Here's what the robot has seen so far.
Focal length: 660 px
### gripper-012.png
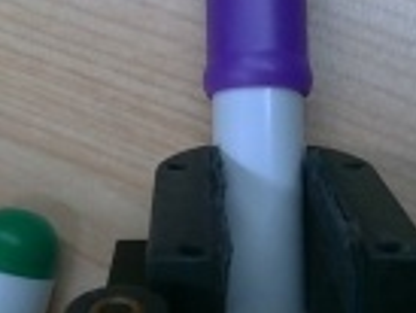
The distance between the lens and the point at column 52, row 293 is 12 cm.
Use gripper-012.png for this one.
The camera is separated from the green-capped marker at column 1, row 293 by 10 cm.
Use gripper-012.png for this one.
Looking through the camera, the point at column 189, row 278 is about 7 cm away.
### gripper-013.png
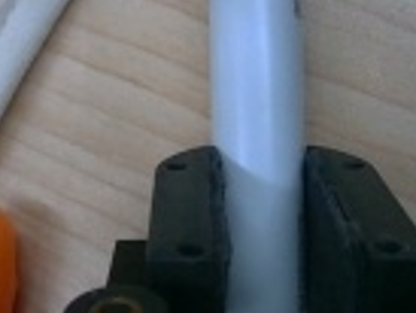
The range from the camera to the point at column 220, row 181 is 9 cm.
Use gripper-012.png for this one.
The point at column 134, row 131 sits 12 cm from the camera.
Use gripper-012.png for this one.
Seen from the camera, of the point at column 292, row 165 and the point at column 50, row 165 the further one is the point at column 50, row 165.
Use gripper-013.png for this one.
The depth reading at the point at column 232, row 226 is 9 cm.
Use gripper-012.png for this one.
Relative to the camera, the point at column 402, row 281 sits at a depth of 7 cm.
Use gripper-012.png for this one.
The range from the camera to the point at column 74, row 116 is 12 cm.
